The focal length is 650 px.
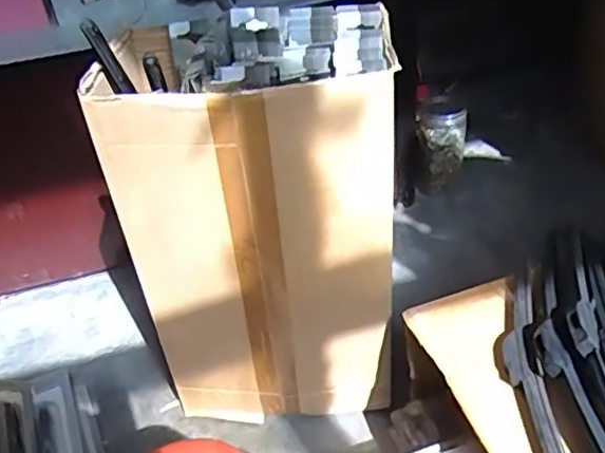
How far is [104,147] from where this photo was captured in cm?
70.6

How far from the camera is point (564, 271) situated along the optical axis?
80.7cm

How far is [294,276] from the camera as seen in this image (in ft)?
2.675

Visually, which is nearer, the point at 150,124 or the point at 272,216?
the point at 150,124

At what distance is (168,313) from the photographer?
87.8 cm

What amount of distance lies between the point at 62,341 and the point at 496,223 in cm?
89.6

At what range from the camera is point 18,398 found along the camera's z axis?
38.75 inches

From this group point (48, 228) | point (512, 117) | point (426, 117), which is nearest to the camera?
point (48, 228)

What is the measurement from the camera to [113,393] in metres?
1.076

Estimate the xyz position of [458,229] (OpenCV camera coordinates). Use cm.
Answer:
(32.9, 0.8, 137.3)

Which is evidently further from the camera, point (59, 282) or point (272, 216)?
point (59, 282)

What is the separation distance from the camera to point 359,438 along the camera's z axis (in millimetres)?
977

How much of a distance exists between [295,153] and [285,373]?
365 millimetres

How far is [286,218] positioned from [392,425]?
1.269ft

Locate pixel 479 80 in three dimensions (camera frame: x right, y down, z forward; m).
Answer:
(0.451, -0.369, 1.680)

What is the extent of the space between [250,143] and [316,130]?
71 mm

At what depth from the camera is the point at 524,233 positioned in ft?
4.302

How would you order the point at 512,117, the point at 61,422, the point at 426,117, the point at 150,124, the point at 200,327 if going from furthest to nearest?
the point at 512,117
the point at 426,117
the point at 61,422
the point at 200,327
the point at 150,124

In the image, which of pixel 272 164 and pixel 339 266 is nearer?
pixel 272 164

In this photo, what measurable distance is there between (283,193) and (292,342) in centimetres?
24.4

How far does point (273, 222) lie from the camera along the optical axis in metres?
0.768

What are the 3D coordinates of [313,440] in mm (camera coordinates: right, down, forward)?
(16, 333, 990)

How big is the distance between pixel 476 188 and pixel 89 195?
81.7 centimetres
